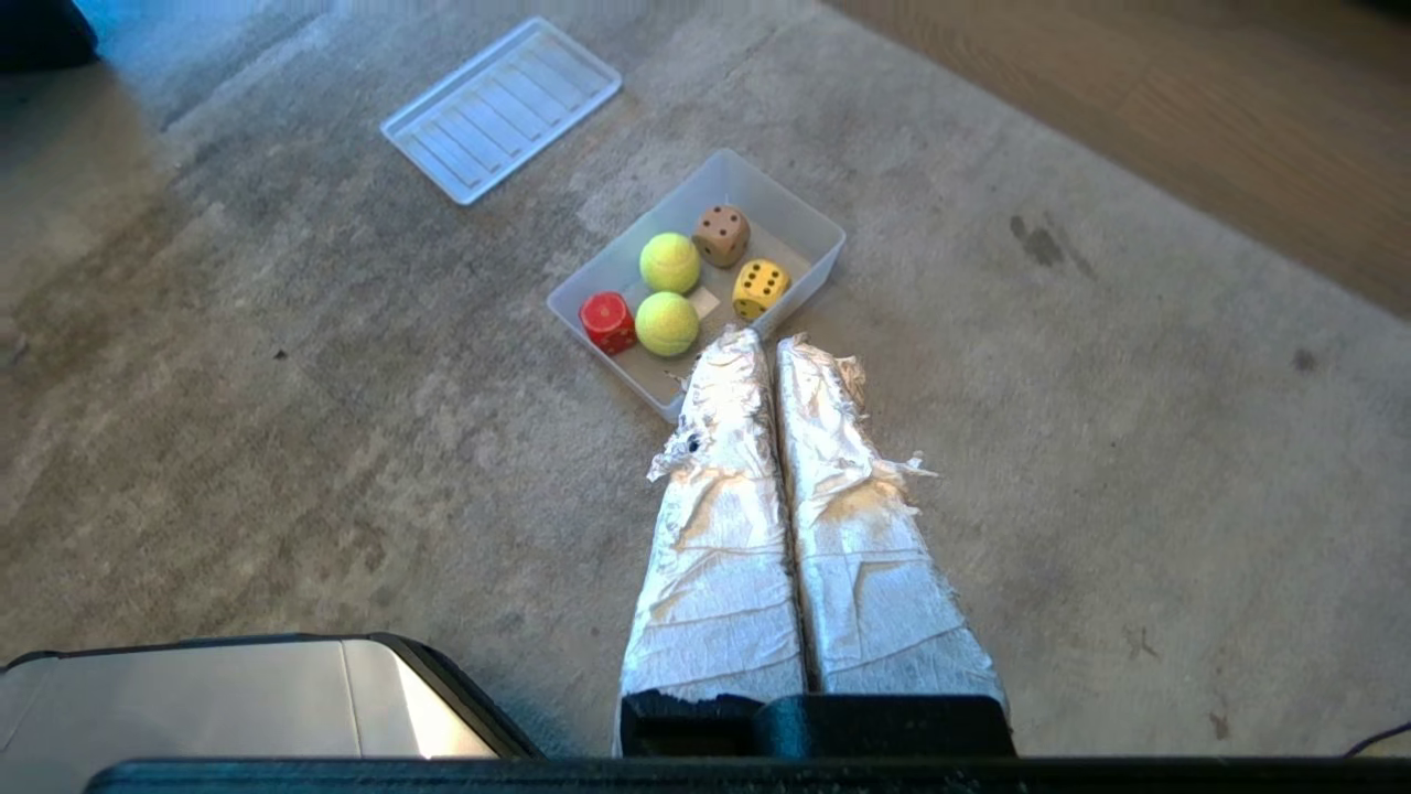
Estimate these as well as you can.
1. Let's figure out how wide the tennis ball seen at x=668, y=326 is. Answer in m.
0.066m
2. Could you tell me how far apart the yellow die seen at x=762, y=282 and the tennis ball seen at x=668, y=326 really are? Answer in m.
0.110m
